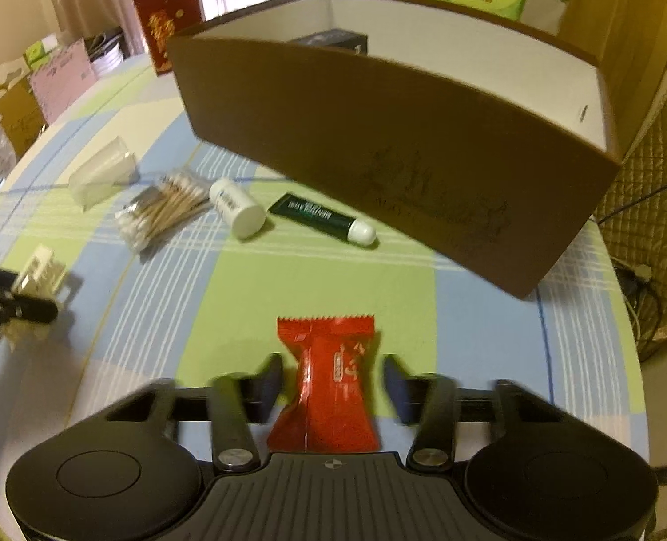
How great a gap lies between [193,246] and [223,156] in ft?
0.348

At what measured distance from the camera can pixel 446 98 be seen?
0.422ft

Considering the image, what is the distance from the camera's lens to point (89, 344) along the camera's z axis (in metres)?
0.181

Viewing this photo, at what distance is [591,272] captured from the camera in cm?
20.2

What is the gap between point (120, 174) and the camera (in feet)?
0.917

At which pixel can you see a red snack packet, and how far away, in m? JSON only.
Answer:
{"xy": [329, 339], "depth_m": 0.138}

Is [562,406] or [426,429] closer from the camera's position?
[426,429]

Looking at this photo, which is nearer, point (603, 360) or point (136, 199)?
point (603, 360)

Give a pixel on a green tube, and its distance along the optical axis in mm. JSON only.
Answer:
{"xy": [320, 217], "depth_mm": 222}

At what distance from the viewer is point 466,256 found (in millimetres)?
197

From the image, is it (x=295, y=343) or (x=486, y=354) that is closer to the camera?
(x=295, y=343)

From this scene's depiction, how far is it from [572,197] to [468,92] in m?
0.067

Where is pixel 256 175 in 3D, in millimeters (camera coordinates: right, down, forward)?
(-65, -79, 265)

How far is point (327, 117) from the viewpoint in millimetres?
183

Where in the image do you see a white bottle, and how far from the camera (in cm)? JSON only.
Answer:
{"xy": [238, 208], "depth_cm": 21.2}

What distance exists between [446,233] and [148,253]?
21.0cm

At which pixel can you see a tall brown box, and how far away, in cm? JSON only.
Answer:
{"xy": [378, 153], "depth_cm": 18.2}

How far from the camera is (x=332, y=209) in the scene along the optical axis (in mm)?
225

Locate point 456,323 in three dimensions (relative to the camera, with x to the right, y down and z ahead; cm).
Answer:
(7.3, 3.1, 18.5)

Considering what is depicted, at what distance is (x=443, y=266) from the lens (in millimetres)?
208

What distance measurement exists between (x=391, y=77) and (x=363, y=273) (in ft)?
0.384
